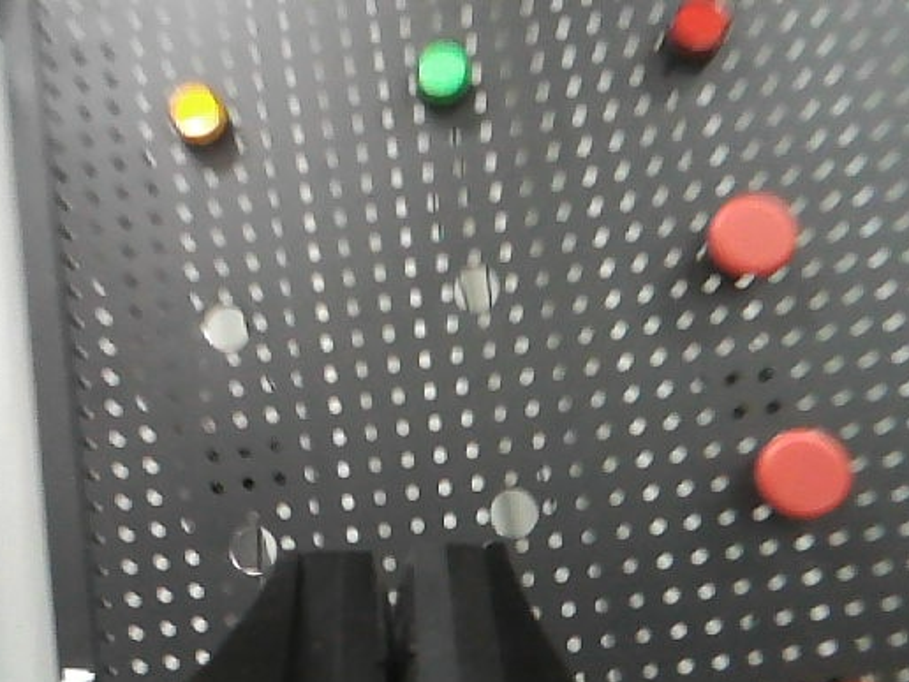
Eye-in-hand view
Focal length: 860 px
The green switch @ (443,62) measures 2.6 centimeters across.
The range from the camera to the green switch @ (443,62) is 42.0 centimeters.
